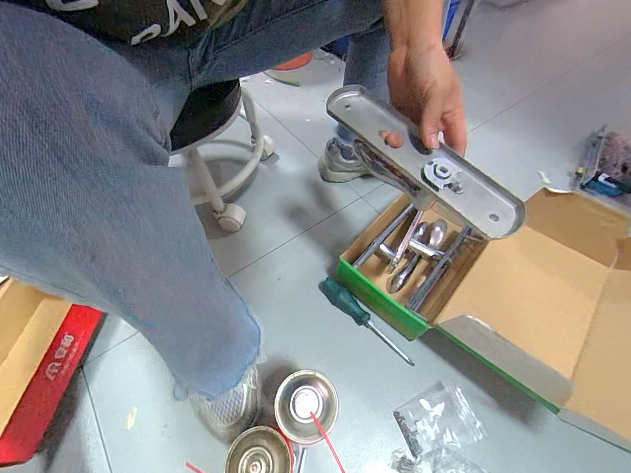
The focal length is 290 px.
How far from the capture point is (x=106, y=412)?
0.424 meters

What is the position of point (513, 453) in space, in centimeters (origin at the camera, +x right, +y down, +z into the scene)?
(27.0, 29.7, 39.2)

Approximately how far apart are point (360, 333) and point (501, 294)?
0.799 ft

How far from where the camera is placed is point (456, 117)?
0.917 feet

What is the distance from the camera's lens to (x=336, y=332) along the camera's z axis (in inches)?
19.39

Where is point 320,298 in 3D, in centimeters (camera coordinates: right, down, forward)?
(1.0, 11.4, 52.5)

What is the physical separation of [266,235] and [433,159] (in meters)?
0.384

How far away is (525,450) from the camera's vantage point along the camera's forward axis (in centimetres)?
39.4

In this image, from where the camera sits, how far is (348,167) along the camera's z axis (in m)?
0.653

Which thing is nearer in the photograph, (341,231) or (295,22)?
(295,22)

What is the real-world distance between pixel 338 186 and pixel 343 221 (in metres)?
0.108

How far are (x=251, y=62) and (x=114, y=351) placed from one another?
499mm

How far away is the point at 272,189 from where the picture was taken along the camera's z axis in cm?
67.1

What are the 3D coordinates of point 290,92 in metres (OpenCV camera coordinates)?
(-0.077, -0.453, 0.901)

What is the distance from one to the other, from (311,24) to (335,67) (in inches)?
25.49

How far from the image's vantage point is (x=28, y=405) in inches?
14.49

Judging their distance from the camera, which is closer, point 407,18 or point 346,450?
point 407,18

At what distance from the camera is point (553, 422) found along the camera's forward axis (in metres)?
0.402

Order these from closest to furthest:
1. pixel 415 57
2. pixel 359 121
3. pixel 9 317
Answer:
pixel 415 57
pixel 359 121
pixel 9 317

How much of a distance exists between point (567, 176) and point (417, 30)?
0.659 meters

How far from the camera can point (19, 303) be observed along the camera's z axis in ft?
1.602

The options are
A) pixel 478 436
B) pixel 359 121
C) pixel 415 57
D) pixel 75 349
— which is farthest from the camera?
pixel 75 349

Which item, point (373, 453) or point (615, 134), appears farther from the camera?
point (615, 134)
